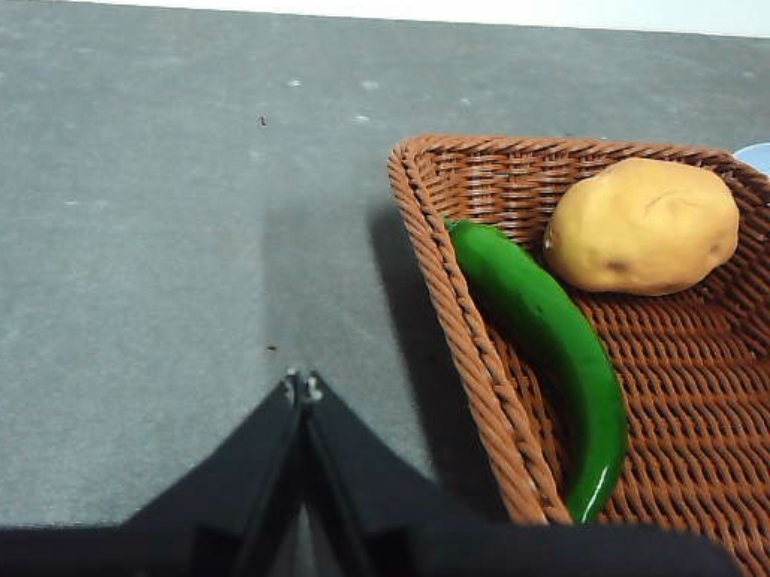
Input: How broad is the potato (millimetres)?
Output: about 83 mm
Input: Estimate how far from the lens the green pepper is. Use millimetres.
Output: about 285 mm
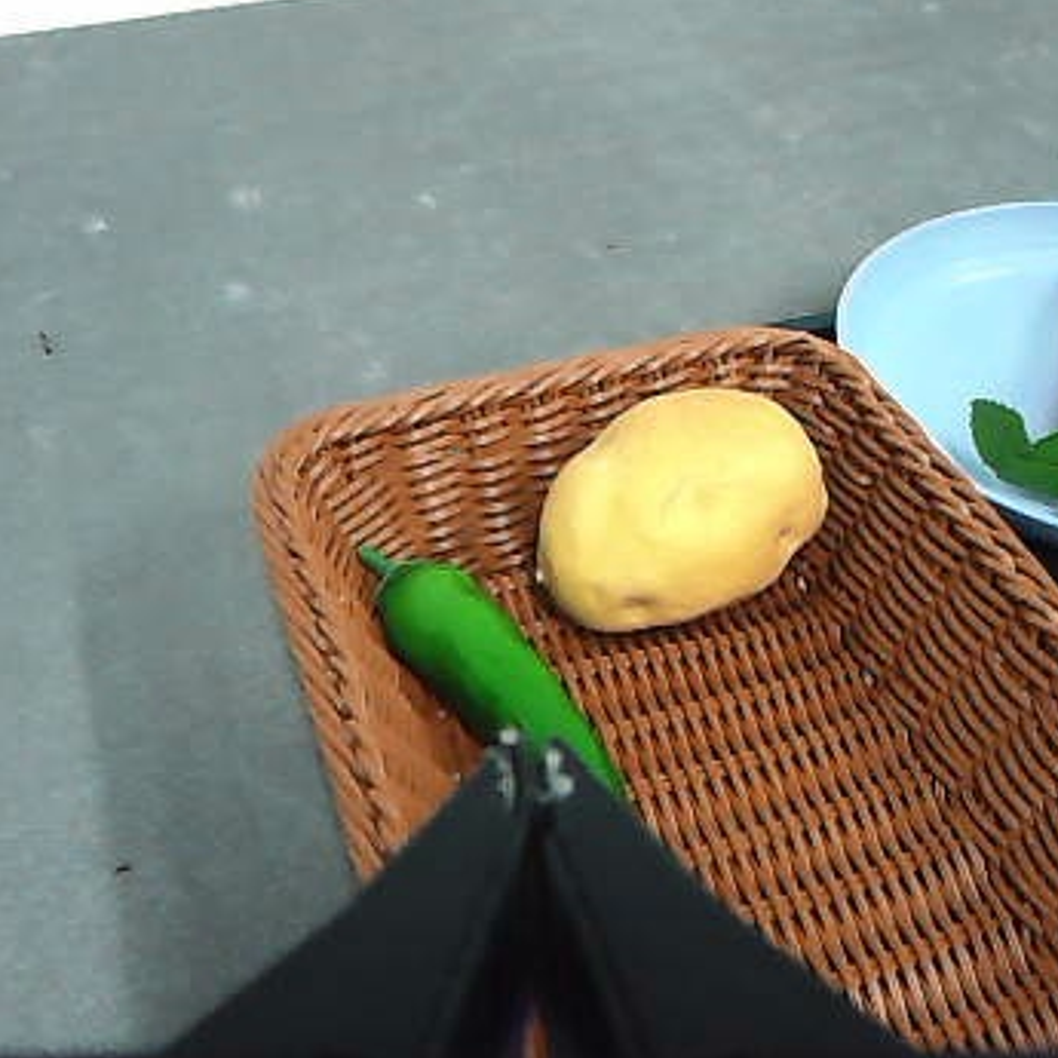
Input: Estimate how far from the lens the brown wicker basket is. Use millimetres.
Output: about 390 mm
